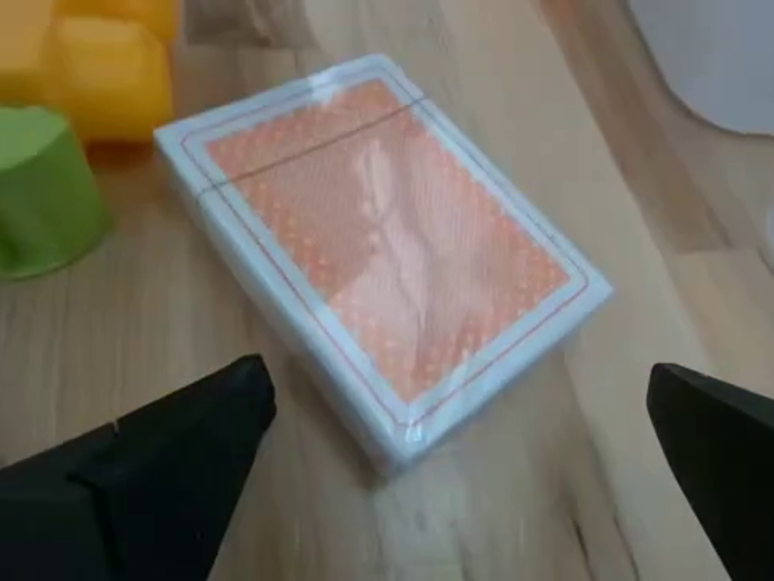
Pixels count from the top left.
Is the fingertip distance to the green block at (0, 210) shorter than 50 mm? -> Nope
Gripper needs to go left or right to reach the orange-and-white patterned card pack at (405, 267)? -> Left
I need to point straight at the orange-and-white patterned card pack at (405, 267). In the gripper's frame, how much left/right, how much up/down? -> Left by 12 mm, then up by 22 mm
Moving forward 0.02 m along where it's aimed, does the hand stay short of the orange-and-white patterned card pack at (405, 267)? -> Nope
